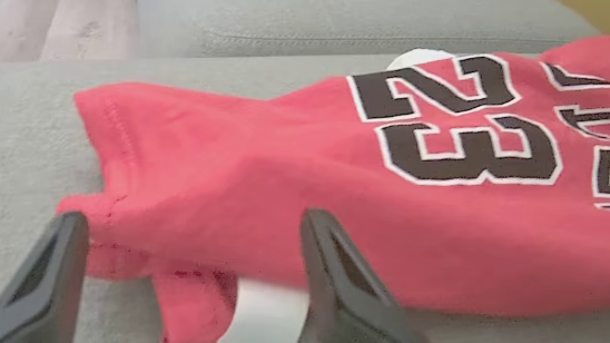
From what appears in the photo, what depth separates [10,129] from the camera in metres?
0.27

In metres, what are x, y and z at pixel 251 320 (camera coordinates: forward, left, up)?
(0.175, 0.017, -0.048)

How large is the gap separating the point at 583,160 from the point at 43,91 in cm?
29.8

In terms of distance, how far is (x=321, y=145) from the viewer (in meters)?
0.24

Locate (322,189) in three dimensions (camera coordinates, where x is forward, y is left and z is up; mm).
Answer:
(185, -5, -6)

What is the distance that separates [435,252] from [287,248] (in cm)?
4.9

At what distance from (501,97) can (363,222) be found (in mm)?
143

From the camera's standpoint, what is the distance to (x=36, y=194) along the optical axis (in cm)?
22.9

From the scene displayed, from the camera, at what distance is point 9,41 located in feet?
4.36

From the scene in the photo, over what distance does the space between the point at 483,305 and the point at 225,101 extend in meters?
0.14

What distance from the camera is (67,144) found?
0.882 ft

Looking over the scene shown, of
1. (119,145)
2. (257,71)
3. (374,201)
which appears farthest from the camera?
(257,71)

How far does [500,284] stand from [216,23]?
49.1cm

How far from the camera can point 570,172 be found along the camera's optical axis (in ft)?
0.89

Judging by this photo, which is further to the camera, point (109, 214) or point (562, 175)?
point (562, 175)

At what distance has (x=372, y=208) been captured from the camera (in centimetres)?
18.8

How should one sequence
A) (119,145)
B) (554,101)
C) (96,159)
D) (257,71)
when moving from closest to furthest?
(119,145)
(96,159)
(554,101)
(257,71)

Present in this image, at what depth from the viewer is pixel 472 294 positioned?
0.20 meters

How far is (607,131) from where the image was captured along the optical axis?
0.974ft

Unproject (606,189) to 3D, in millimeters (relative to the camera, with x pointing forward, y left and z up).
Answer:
(271, -132, -9)

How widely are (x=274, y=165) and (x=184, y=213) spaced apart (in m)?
0.03

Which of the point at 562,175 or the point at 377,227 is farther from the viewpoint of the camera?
the point at 562,175

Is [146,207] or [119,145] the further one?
[119,145]
